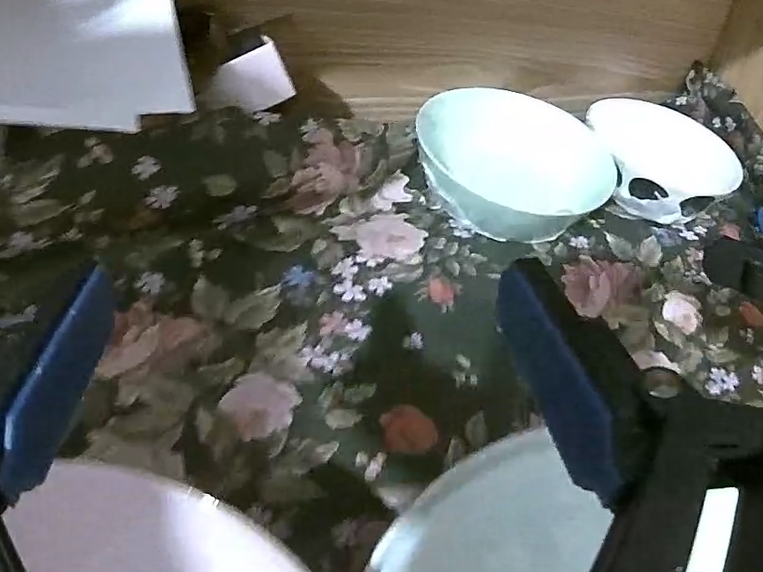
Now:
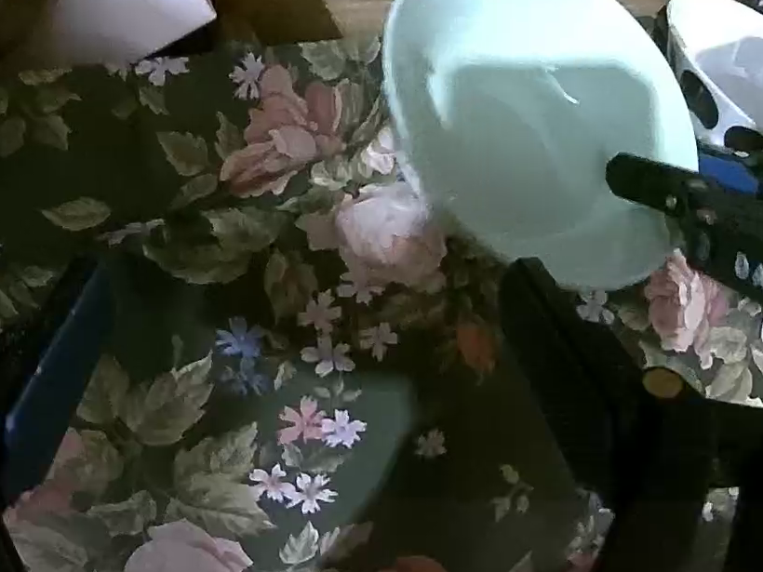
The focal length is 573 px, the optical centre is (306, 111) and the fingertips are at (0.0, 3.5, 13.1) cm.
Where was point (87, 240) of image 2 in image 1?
[210, 213]
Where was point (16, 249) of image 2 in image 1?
[183, 199]
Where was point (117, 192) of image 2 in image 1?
[241, 175]
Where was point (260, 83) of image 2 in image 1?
[315, 135]
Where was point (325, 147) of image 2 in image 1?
[348, 182]
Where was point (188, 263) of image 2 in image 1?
[265, 240]
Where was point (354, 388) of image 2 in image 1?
[365, 309]
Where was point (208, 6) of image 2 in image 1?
[292, 88]
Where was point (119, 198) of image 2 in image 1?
[241, 178]
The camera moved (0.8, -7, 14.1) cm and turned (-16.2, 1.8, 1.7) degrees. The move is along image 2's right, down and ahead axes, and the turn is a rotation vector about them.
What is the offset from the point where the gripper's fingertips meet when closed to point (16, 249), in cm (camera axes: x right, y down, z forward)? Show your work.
Same point in image 1: (183, 199)
Lens distortion: significant, but it mostly cancels in the depth
With the camera's turn undone = (183, 199) rotated by (16.2, -1.8, -1.7) degrees = (165, 40)
Disparity in y = 40 - 249 = -209 px
Pixels from centre = 40 - 111 = -71 px
Depth = (focal length × move down - pixels from centre × move ahead) / disparity = (573 × (-7) - (-71) × 14.1) / (-209) = (-4011 - (-1001.1)) / (-209) = -3009.9 / (-209) = 14.4 cm
Right of the camera ≈ -8.2 cm
Down from the camera ≈ 3.9 cm
From the fingertips = (right, down, depth) - fingertips = (-8.2, 3.9, 14.4) - (0.0, 3.5, 13.1) = (-8.2, 0.4, 1.3) cm
Is that point where the fingertips would close? no
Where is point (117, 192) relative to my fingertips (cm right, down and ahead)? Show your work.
Same point in image 1: (241, 175)
Lens distortion: small
With the camera's turn undone = (241, 175) rotated by (16.2, -1.8, -1.7) degrees = (221, 14)
Disparity in y = 14 - 192 = -178 px
Pixels from centre = 14 - 111 = -97 px
Depth = (focal length × move down - pixels from centre × move ahead) / disparity = (573 × (-7) - (-97) × 14.1) / (-178) = (-4011 - (-1367.7)) / (-178) = -2643.3 / (-178) = 14.9 cm
Right of the camera ≈ -5.1 cm
Down from the camera ≈ 2.2 cm
From the fingertips = (right, down, depth) - fingertips = (-5.1, 2.2, 14.9) - (0.0, 3.5, 13.1) = (-5.1, -1.3, 1.8) cm
Is that point where the fingertips would close? no
